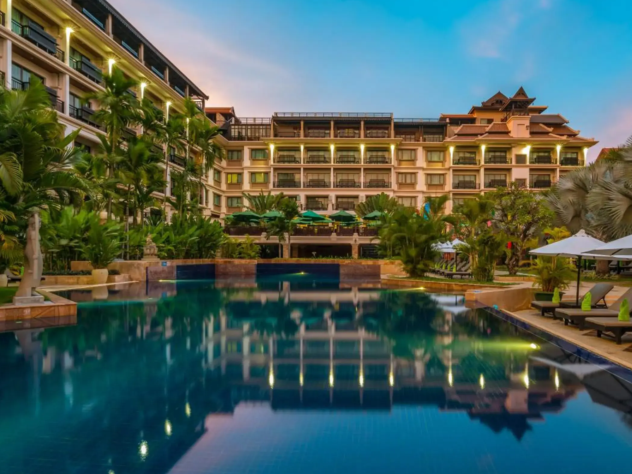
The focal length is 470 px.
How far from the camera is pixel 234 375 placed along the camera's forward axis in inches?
264

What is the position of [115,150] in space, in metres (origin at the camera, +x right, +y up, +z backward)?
(-9.97, 4.34, -25.23)

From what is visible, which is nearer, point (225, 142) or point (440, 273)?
point (440, 273)

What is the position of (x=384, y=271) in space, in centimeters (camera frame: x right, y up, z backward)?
(425, -213, -2839)

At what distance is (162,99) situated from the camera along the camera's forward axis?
40.3 metres

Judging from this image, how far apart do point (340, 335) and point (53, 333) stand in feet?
19.1

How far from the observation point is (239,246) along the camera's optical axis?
34.5m

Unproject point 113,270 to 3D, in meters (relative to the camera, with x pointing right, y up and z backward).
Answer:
(-9.07, -1.56, -22.35)

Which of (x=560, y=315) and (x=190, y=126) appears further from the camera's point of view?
(x=190, y=126)

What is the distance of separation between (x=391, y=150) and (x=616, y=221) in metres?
32.8

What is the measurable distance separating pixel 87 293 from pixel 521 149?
44.5m

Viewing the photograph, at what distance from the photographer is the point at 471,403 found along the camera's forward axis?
17.1ft

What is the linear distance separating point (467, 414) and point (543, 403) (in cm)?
102

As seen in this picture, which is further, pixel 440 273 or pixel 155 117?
pixel 155 117

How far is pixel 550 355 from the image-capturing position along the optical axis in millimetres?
7464

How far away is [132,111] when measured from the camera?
25.9 m

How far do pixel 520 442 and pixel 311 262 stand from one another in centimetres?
2939

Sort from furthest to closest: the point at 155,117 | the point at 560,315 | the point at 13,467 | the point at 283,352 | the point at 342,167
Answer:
the point at 342,167
the point at 155,117
the point at 560,315
the point at 283,352
the point at 13,467

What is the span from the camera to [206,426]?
188 inches

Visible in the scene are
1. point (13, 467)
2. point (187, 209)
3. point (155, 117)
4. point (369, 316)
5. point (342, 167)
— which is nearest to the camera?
point (13, 467)

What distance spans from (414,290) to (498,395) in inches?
554

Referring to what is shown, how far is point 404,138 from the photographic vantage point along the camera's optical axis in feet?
172

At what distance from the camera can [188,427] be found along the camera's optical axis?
187 inches
